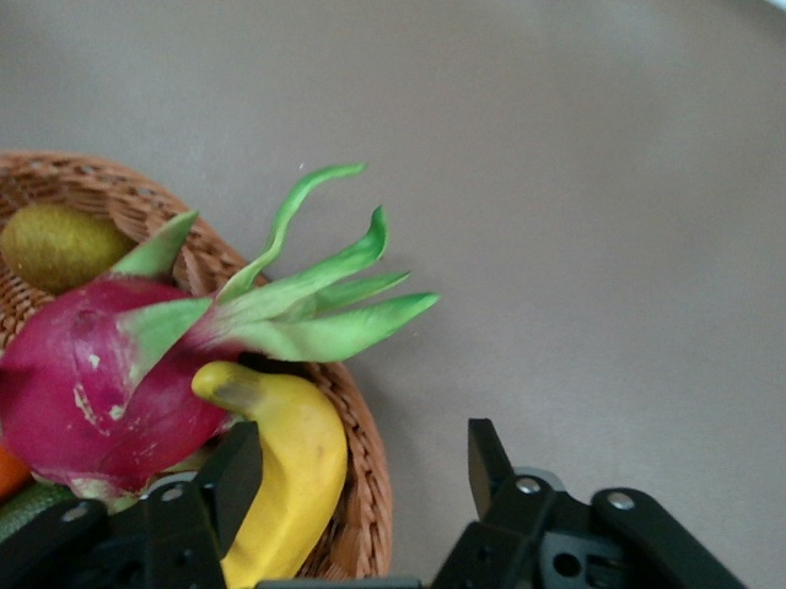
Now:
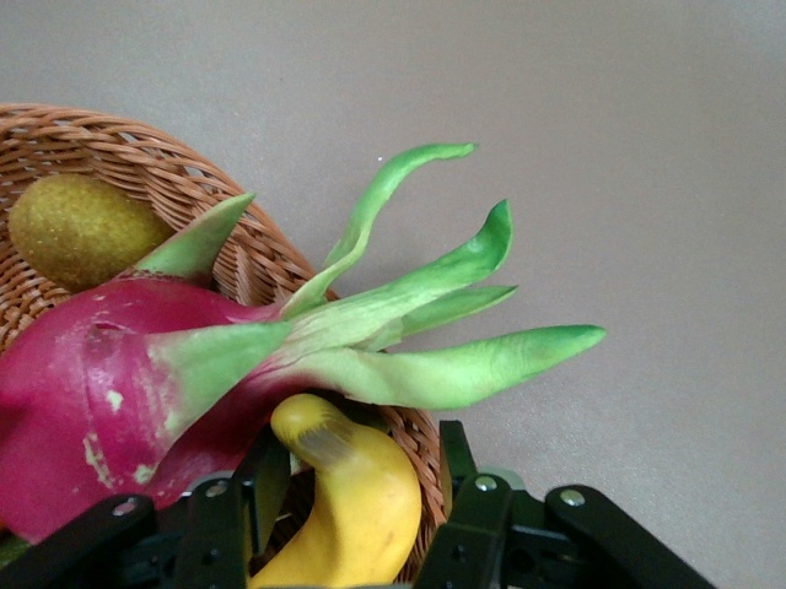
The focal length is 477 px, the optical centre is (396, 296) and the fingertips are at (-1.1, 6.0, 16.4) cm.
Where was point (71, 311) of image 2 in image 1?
[62, 302]
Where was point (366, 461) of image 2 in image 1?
[278, 398]
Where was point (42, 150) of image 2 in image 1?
[20, 186]
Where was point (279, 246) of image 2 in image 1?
[216, 244]
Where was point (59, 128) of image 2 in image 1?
[32, 167]
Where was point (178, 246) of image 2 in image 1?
[142, 253]
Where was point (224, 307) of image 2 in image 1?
[176, 295]
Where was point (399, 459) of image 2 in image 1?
[308, 390]
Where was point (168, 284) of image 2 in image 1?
[136, 281]
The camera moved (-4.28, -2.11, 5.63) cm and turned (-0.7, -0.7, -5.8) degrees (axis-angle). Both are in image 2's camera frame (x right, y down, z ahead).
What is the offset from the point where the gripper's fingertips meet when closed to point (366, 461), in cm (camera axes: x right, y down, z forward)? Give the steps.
Match in image 1: (278, 398)
Lens distortion: small
Corrected for the turn = (278, 398) rotated by (0.7, 0.7, 5.8) degrees = (275, 380)
Disparity in x = 275 - 366 = -91 px
Pixels from centre = 275 - 396 = -121 px
Depth = (focal length * move right - pixels from centre * move ahead) / disparity = (477 * (-4.28) - (-121) * 5.63) / (-91) = (-2041.56 - (-681.23)) / (-91) = -1360.33 / (-91) = 14.9 cm
Right of the camera = (x - centre x) * depth / focal length = (366 - 396) * 14.9 / 477 = -0.9 cm
Down from the camera = (y - centre y) * depth / focal length = (461 - 296) * 14.9 / 477 = 5.2 cm
From the fingertips = (right, down, depth) - fingertips = (-0.9, 5.2, 14.9) - (-1.1, 6.0, 16.4) = (0.2, -0.8, -1.5) cm
If I closed now, would that point be between the fingertips? yes
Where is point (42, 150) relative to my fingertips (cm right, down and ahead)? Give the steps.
Match in image 1: (20, 186)
Lens distortion: small
Corrected for the turn = (20, 186) rotated by (0.7, 0.7, 5.8) degrees = (41, 144)
Disparity in y = 144 - 150 = -6 px, too small to triangulate
Estimated depth ≈ 22.4 cm
Right of the camera ≈ -16.8 cm
Down from the camera ≈ -7.0 cm
From the fingertips = (right, down, depth) - fingertips = (-16.8, -7.0, 22.4) - (-1.1, 6.0, 16.4) = (-15.7, -13.0, 6.0) cm
If I closed now, would that point be between the fingertips? no
